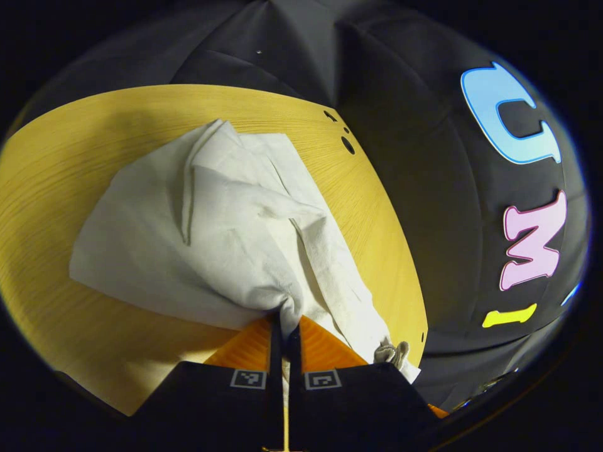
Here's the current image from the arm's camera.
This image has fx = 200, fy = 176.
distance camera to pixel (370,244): 33.6 centimeters
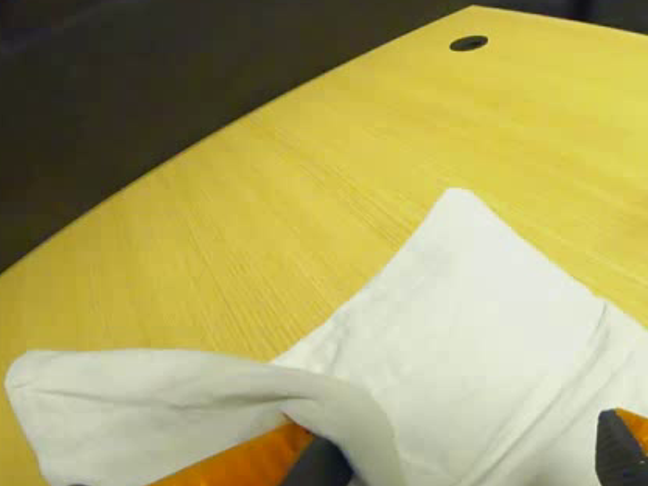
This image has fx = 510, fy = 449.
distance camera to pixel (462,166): 40.5 centimeters
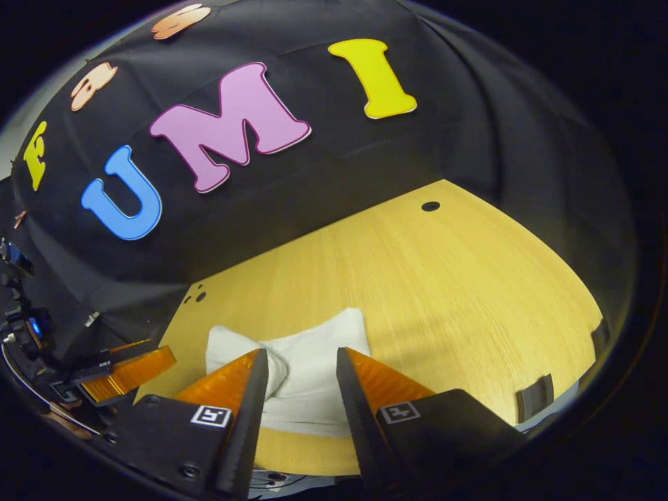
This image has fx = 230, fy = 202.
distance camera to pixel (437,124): 55.8 centimeters
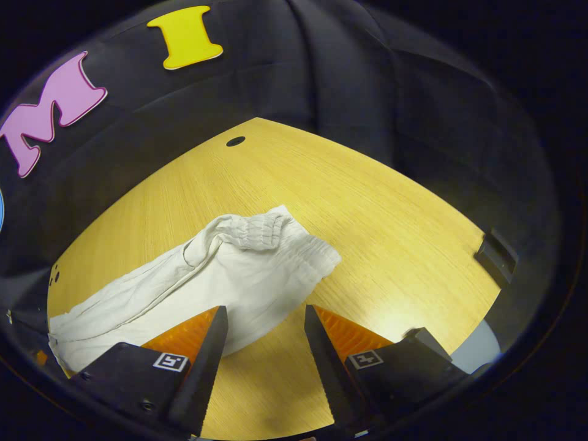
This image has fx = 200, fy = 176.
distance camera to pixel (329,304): 17.7 centimeters
